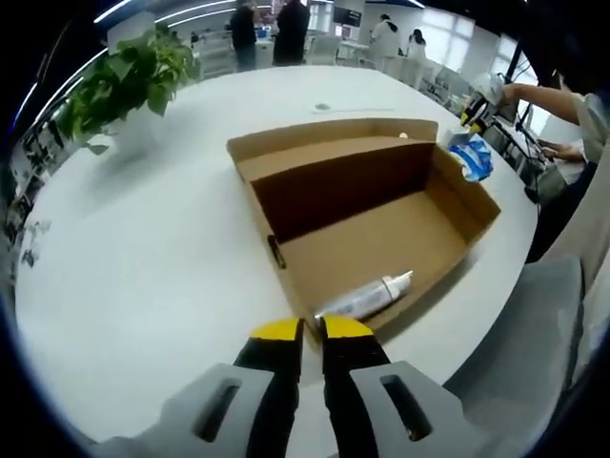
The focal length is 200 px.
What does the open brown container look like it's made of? Cardboard
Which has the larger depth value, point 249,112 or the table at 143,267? Point 249,112 is the farther one.
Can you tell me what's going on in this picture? A gripper with yellow tips reaches toward an open box holding a white tube on a white table, with a leafy plant nearby and people in an office behind.
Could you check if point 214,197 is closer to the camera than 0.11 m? no
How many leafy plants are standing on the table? There is one leafy plant on the table.
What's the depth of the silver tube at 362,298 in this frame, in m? Around 0.182 m.
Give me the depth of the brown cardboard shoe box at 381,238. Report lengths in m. I'd estimate 0.255 m.
